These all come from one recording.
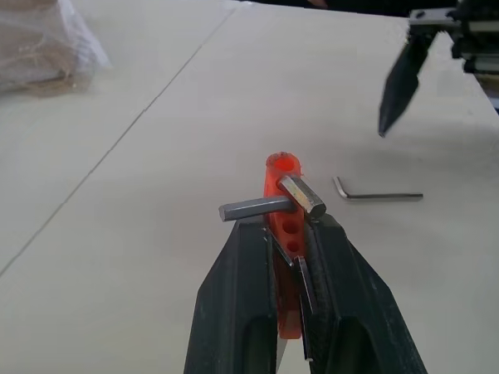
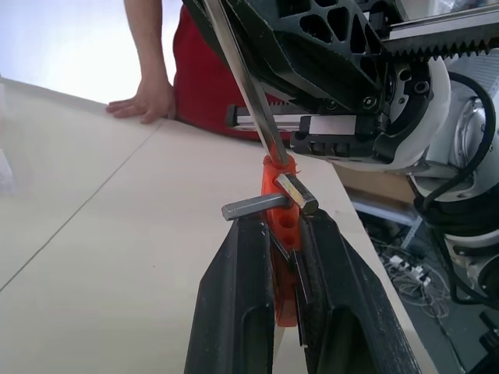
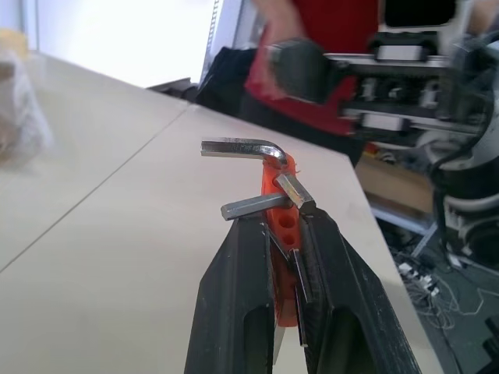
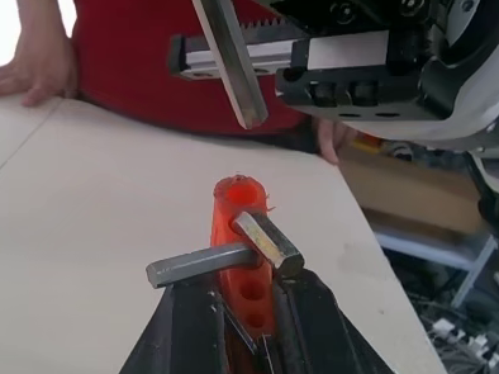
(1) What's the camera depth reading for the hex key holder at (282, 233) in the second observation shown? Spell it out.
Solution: nine centimetres
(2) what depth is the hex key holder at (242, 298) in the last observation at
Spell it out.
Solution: nine centimetres
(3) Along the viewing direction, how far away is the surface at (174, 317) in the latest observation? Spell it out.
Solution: seven centimetres
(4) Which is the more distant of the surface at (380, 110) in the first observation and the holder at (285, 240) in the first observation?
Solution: the surface at (380, 110) in the first observation
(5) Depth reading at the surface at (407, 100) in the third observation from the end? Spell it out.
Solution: ten centimetres
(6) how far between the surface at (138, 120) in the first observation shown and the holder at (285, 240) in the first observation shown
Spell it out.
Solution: twenty-nine centimetres
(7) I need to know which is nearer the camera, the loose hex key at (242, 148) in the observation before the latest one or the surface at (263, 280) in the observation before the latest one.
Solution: the surface at (263, 280) in the observation before the latest one
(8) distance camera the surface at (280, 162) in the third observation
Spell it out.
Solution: nine centimetres
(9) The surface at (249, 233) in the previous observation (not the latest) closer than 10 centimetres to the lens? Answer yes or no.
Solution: yes
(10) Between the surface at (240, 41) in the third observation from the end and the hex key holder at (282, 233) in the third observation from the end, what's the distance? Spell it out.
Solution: five centimetres
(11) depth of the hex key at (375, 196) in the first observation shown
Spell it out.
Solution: twenty-six centimetres
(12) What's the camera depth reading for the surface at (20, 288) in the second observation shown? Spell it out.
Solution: twenty-five centimetres
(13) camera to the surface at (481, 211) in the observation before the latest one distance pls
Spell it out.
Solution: twenty-four centimetres
